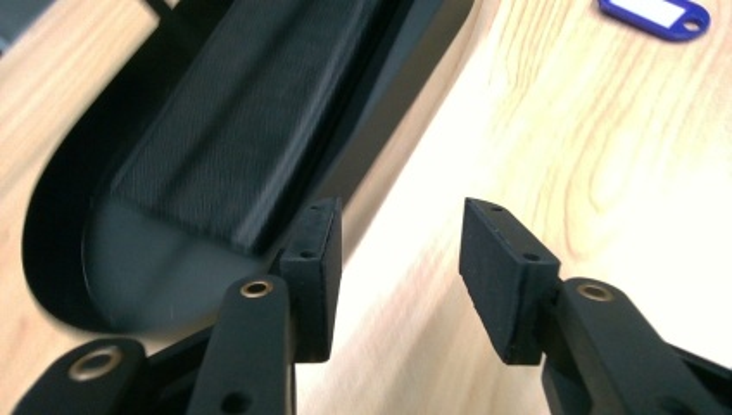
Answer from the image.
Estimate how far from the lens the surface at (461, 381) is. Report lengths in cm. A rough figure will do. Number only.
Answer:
13
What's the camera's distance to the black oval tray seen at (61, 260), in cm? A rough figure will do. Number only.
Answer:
18
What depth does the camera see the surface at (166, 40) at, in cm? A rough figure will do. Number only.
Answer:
22
